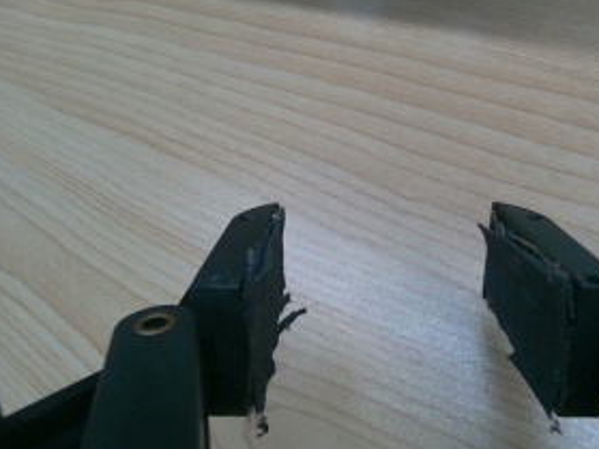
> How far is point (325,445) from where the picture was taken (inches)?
4.5 in.
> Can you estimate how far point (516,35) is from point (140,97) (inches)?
6.1 in.
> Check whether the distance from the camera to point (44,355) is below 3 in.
No.
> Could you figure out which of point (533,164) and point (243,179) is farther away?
Point (243,179).
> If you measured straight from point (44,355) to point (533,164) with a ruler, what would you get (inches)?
6.4 in.
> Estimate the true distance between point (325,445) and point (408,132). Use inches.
3.9 in.
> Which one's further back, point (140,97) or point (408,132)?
Point (140,97).
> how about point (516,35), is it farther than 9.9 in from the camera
No.
